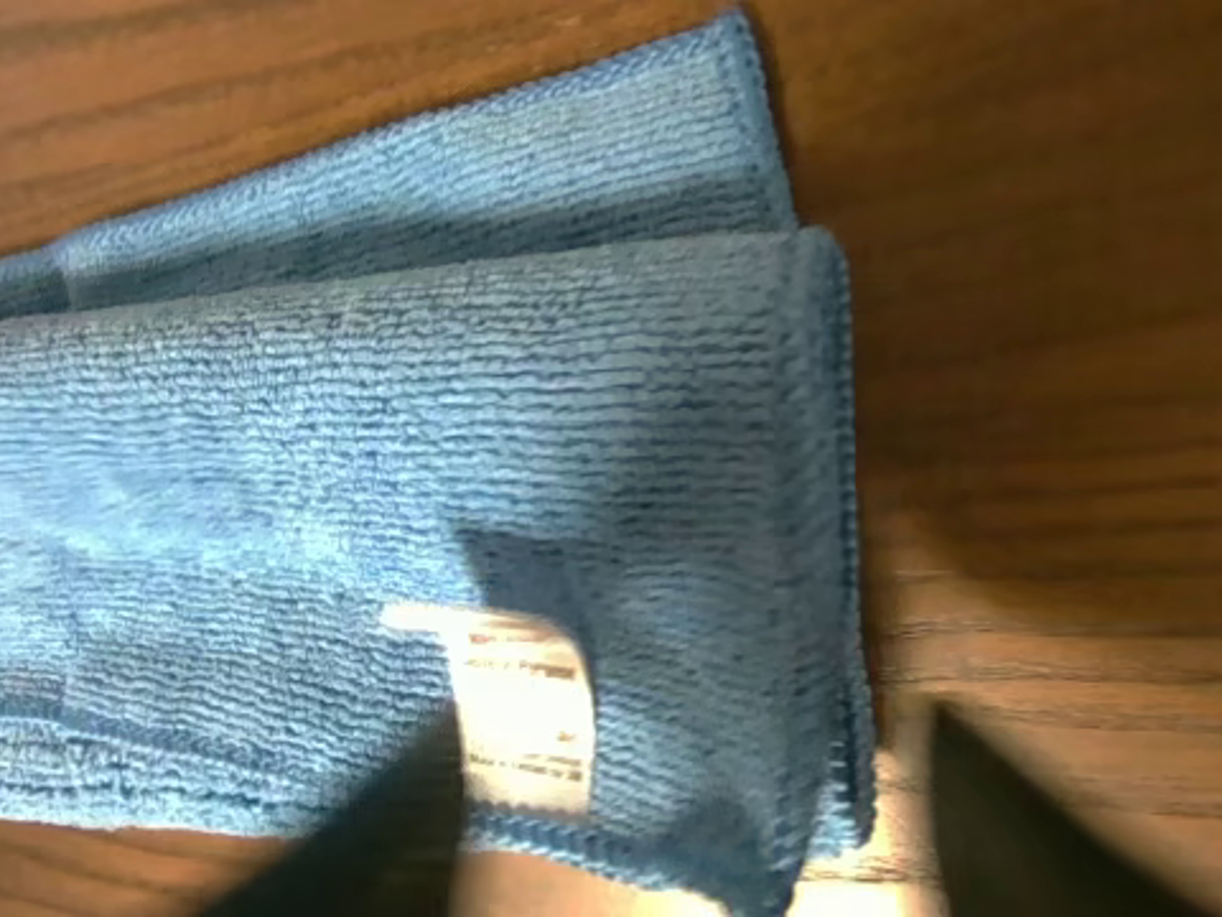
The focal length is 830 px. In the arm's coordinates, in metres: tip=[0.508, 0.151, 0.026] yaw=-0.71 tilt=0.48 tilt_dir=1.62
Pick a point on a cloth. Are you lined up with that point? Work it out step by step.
Cloth: pixel (243, 429)
Spot straight below the gripper: (699, 738)
Gap right in the image ≈ -0.070 m
Gap up in the image ≈ 0.036 m
Image right, in the arm's axes = (cos(yaw), sin(yaw)) = (cos(-0.71), sin(-0.71)) = (0.758, -0.652)
Image up, in the arm's axes = (-sin(yaw), cos(yaw)) = (0.652, 0.758)
Move = gap right * image right + gap up * image up = -0.070 * (0.758, -0.652) + 0.036 * (0.652, 0.758) = (-0.030, 0.073) m
Goal = tip + move = (0.508, 0.151) + (-0.030, 0.073) = (0.478, 0.224) m
Length of the move = sqrt((-0.030)^2 + 0.073^2) = 0.079 m
Lined up (within 0.02 m)? 0.079 >= 0.02, so no
